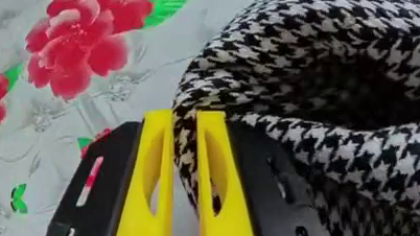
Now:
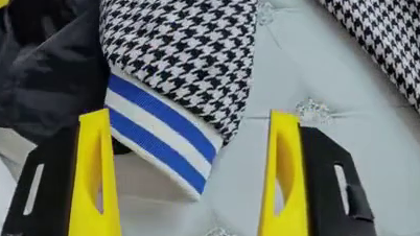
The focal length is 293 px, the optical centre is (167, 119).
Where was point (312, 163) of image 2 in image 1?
moved
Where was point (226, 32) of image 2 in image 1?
moved
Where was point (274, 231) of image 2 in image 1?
moved
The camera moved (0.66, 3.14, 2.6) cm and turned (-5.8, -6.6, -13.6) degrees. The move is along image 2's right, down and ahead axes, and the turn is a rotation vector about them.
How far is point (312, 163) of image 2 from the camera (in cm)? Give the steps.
Match in image 1: it moved, so can't triangulate
Depth by eye ≈ 8.6 cm
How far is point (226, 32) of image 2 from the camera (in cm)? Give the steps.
Match in image 1: it moved, so can't triangulate
Depth by eye ≈ 20.4 cm
